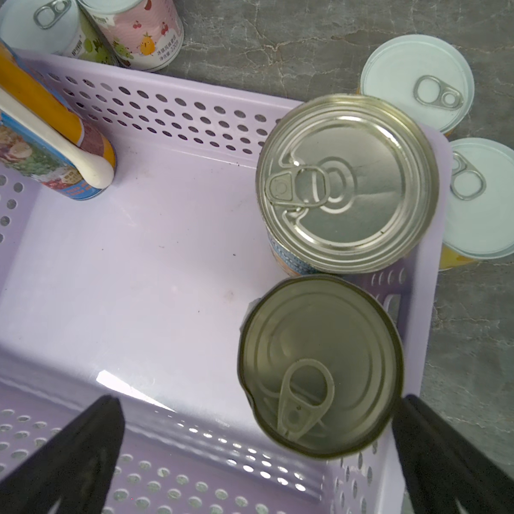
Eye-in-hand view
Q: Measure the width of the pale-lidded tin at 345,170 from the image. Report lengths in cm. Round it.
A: 8 centimeters
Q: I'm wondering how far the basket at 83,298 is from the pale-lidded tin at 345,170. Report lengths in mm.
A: 239 millimeters
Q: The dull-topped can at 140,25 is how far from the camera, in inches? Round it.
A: 10 inches
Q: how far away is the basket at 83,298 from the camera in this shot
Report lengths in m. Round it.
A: 0.25 meters
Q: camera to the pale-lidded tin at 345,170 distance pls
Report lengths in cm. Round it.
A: 14 centimeters
